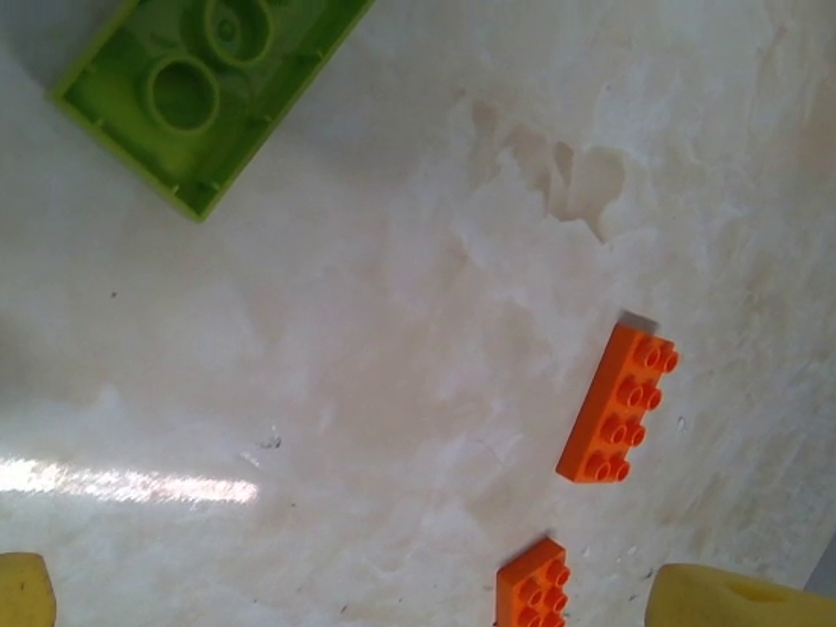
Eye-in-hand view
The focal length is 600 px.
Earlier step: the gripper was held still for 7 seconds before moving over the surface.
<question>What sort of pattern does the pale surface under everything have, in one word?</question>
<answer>Marbled</answer>
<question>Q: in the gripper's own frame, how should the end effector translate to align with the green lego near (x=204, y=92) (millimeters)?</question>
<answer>left: 26, up: 70</answer>
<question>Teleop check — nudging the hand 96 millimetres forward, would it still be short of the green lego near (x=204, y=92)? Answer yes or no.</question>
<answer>no</answer>
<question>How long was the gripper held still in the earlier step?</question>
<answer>It was held still for 7 seconds.</answer>
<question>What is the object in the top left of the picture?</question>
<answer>An upside-down green toy brick</answer>
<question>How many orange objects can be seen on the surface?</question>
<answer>There are two orange objects.</answer>
